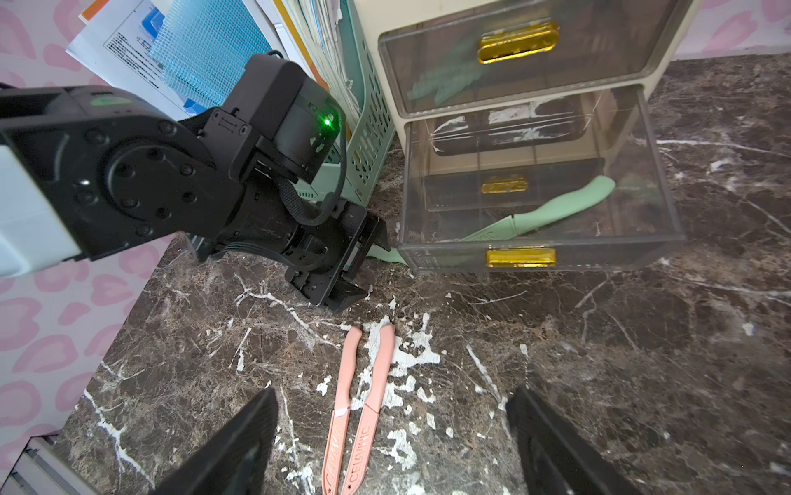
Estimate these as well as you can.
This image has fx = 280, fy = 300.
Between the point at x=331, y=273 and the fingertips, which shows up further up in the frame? In the frame, the point at x=331, y=273 appears further up.
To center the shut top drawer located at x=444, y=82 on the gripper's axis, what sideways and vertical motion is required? To line the gripper up with the shut top drawer located at x=444, y=82 in its own frame, it should move 1.5 in right and 3.9 in up.
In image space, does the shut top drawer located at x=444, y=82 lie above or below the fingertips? The shut top drawer located at x=444, y=82 appears above the fingertips in the photo.
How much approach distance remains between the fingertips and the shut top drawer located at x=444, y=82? About 7.4 in, forward only.
